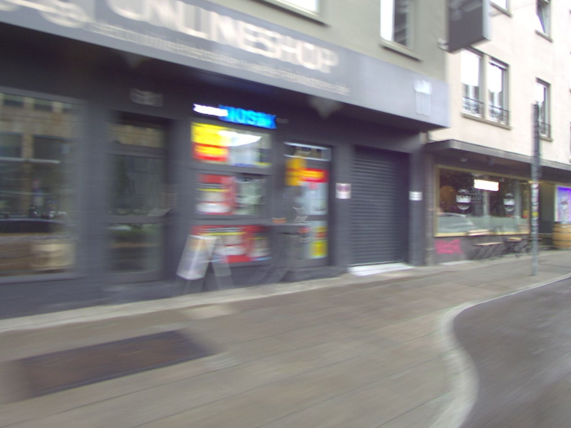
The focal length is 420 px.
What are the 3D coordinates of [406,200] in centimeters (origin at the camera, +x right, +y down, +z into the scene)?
(294, -31, 996)

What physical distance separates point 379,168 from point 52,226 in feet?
21.6

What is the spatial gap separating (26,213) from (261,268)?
465cm

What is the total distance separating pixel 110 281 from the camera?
20.1ft

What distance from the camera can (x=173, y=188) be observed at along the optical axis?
6.74m

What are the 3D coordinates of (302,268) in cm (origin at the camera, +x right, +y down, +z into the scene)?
(33, 99, 789)

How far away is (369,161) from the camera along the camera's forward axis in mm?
9410

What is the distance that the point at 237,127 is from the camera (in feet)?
23.7

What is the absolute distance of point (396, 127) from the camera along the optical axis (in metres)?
9.47

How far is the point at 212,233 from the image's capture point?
6983mm

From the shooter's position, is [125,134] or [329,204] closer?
[329,204]

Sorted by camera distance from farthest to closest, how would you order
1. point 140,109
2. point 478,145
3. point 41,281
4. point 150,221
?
point 478,145
point 150,221
point 140,109
point 41,281

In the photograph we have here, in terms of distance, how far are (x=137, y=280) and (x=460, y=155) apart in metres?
8.41

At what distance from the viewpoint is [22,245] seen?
22.3 ft

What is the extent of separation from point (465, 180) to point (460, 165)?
8198mm

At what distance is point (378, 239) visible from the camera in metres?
9.55

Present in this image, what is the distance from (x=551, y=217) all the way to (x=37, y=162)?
15639 millimetres

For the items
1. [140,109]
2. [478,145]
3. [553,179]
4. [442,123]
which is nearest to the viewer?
[140,109]

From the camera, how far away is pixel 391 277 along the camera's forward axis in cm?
812

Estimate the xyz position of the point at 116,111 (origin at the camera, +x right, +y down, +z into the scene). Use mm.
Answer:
(-2512, -1479, 6427)

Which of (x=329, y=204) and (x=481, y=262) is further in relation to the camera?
(x=481, y=262)

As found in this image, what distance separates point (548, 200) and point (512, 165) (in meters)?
3.48

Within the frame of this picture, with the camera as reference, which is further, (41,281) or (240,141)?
(240,141)
